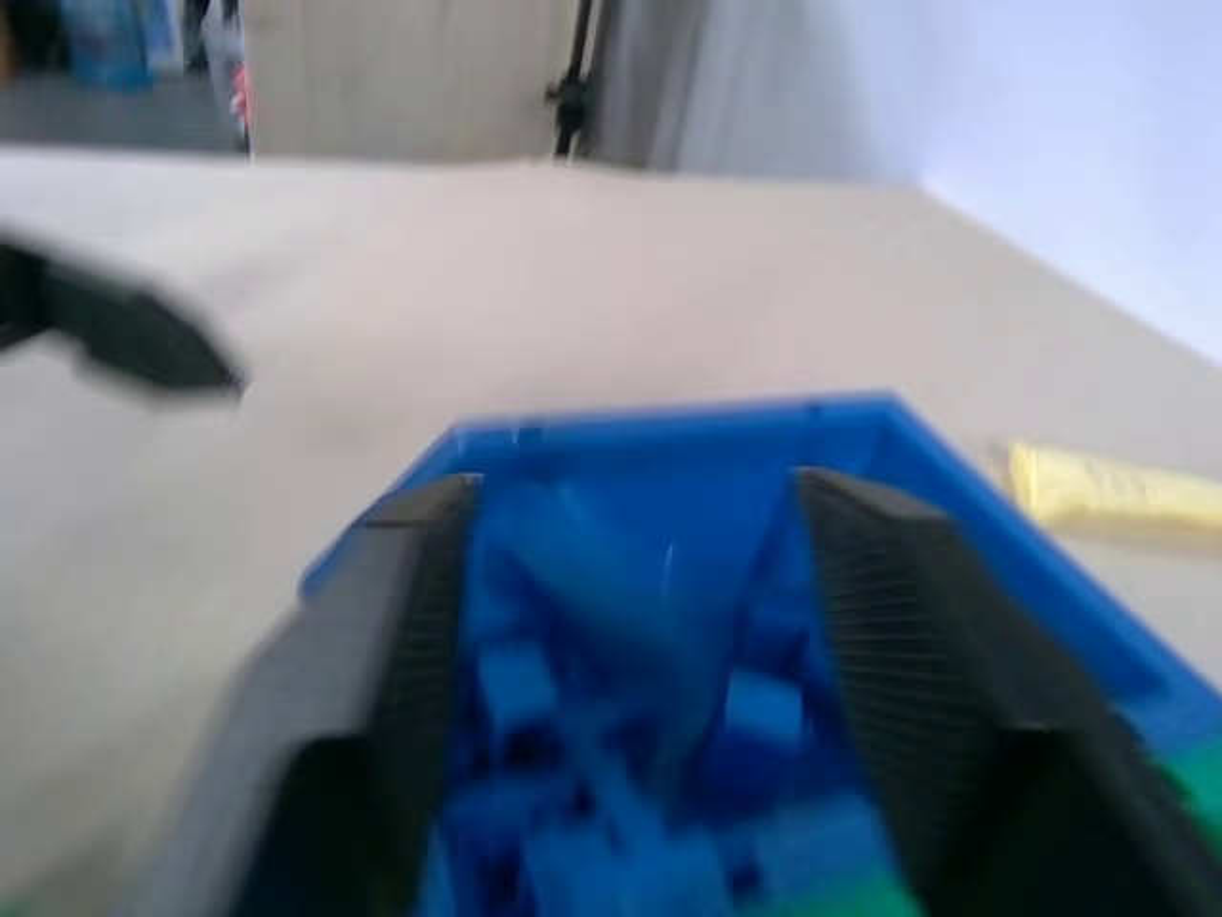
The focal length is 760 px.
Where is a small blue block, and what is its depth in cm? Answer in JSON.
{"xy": [520, 698], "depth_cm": 18.4}
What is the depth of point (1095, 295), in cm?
64.0
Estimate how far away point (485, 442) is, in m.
0.19
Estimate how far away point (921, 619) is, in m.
0.07
